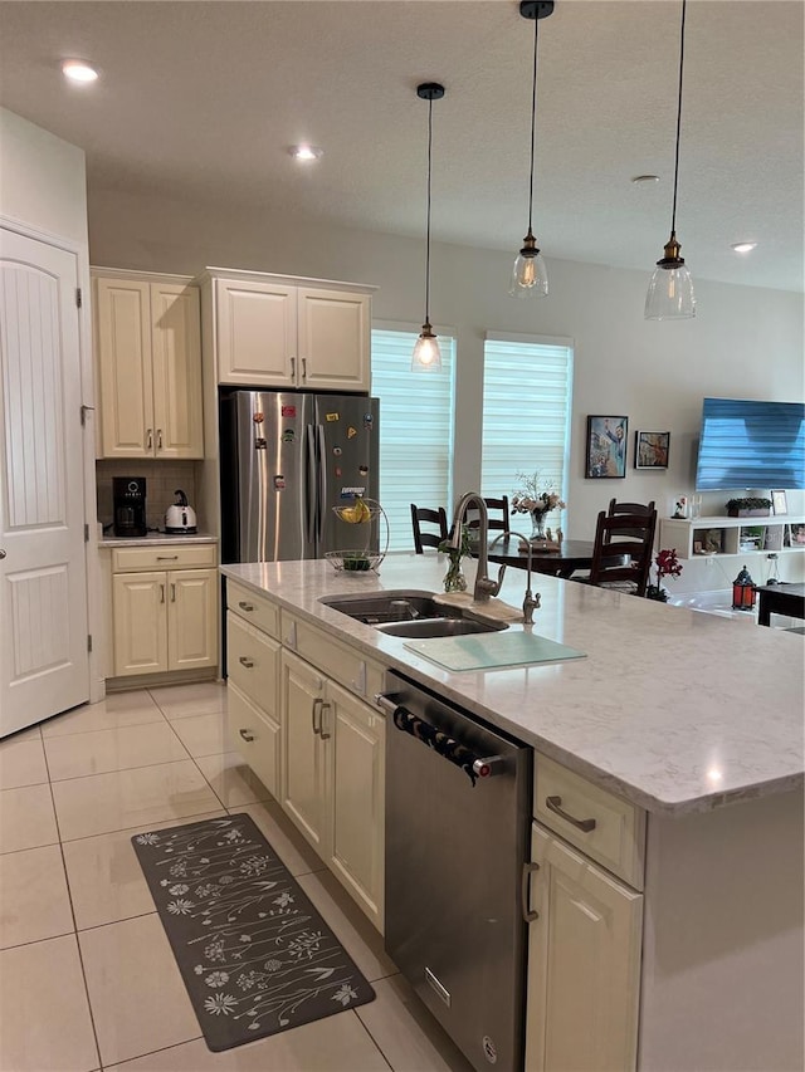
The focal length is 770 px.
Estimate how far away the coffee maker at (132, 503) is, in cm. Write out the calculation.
Opposite edges: (129, 476), (130, 538)
True size ≈ 36.8 cm
Apparent size = sqrt((130 - 129)^2 + (538 - 476)^2) = 62 px
Depth = focal length * true size / apparent size = 770 * 36.8 / 62 = 457.0 cm
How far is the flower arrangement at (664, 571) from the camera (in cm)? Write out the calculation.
Opposite edges: (673, 549), (659, 601)
True size ≈ 37.0 cm
Apparent size = sqrt((673 - 659)^2 + (601 - 549)^2) = 54 px
Depth = focal length * true size / apparent size = 770 * 37.0 / 54 = 527.6 cm
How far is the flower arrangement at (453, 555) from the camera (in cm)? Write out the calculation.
Opposite edges: (452, 529), (458, 593)
True size ≈ 23.2 cm
Apparent size = sqrt((458 - 452)^2 + (593 - 529)^2) = 64 px
Depth = focal length * true size / apparent size = 770 * 23.2 / 64 = 279.1 cm
